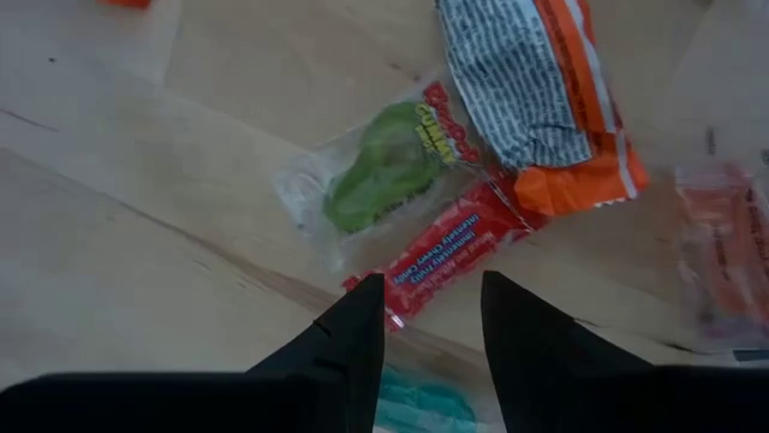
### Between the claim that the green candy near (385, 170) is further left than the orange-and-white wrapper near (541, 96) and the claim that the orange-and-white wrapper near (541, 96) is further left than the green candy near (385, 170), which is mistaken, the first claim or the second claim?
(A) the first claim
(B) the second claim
(B) the second claim

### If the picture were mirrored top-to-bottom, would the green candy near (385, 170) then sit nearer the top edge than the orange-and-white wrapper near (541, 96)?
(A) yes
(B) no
(A) yes

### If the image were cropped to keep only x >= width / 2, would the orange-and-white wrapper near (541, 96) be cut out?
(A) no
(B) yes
(A) no

